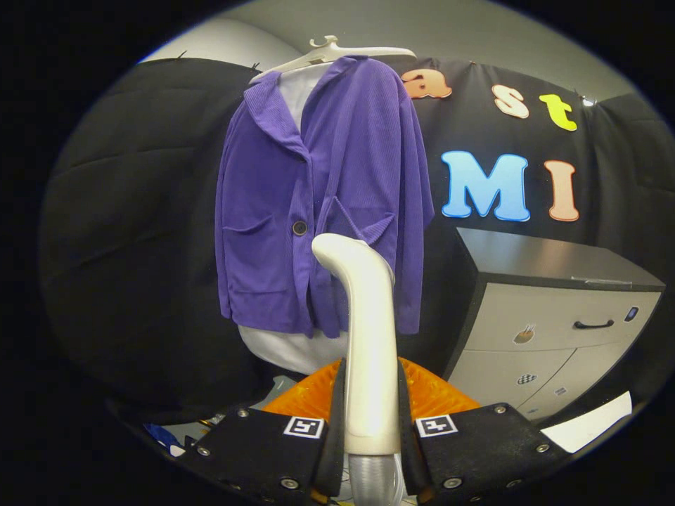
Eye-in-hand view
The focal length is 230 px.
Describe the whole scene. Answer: A purple jacket hangs over a white garment in front of a black curtain, with colourful letters stuck to the curtain beside it. A light cabinet with a dark top stands to the right. In the foreground, a gripper with two square markers holds a curved cream-coloured handle.
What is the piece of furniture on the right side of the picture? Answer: It is a light-coloured cabinet with a dark top.
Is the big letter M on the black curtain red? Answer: No, the letter M is blue.
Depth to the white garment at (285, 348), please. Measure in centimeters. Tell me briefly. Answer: The white garment at (285, 348) appears at a camera distance of 37.5 cm.
